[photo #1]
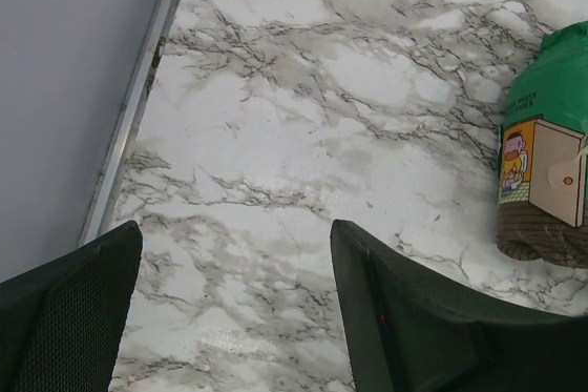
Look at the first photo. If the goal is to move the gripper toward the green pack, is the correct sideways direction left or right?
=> right
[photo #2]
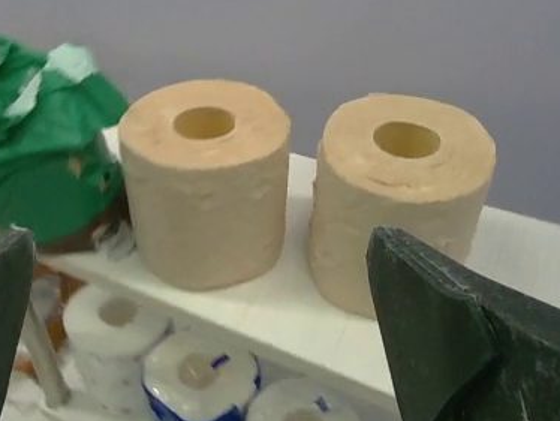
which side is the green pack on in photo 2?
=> left
